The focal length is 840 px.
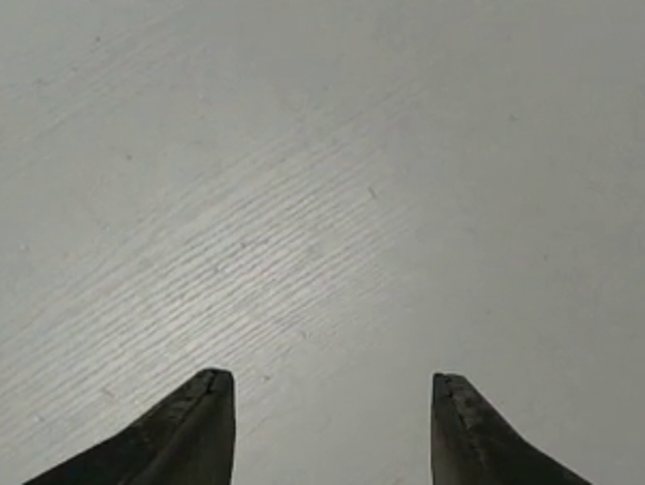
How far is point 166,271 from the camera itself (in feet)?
1.381

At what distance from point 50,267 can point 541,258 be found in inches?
9.82

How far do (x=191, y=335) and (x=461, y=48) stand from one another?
0.216 m

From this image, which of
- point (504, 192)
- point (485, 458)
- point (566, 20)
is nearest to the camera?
point (485, 458)

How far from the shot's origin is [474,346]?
0.425 m

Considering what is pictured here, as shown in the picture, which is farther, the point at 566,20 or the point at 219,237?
the point at 566,20

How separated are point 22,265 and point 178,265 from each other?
2.95 inches

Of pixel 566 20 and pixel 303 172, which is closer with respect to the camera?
pixel 303 172

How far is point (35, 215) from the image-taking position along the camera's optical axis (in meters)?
0.423

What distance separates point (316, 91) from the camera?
17.92 inches

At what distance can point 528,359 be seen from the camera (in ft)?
1.396

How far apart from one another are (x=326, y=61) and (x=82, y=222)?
0.154 meters

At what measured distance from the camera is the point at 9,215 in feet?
1.384

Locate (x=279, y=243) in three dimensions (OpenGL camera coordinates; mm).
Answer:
(-21, -1, -430)

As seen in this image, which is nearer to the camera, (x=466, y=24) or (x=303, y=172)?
(x=303, y=172)

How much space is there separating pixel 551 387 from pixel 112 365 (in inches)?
8.64

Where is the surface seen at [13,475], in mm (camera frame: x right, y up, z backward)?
(-143, -108, -388)

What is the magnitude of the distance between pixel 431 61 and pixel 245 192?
5.01 inches

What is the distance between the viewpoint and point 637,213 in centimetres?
45.3

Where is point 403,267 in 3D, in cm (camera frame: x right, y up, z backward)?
(4.2, -1.3, -43.3)

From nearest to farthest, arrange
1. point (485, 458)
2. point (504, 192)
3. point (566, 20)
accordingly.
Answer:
point (485, 458)
point (504, 192)
point (566, 20)

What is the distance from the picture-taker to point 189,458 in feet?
0.358

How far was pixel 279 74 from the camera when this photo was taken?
1.496 feet
